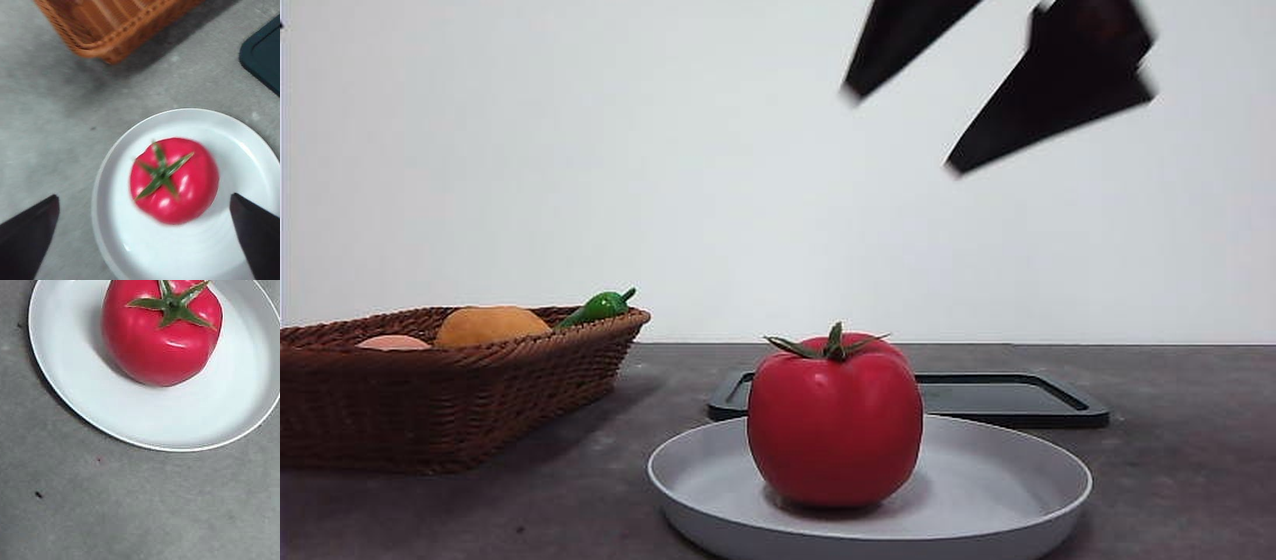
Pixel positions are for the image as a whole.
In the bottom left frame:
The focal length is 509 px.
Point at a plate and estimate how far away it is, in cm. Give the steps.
Position in the image: (65, 328)
Edges: (38, 280), (277, 399)
Span in the image = √((277 - 38)² + (399 - 280)²) = 267 px
Real span ≈ 18.8 cm
Distance from the camera = focal length · real span / span in the image = 509 · 18.8 / 267 = 35.8 cm
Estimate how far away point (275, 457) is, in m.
0.373
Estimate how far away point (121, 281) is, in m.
0.325
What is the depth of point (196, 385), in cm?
37.4
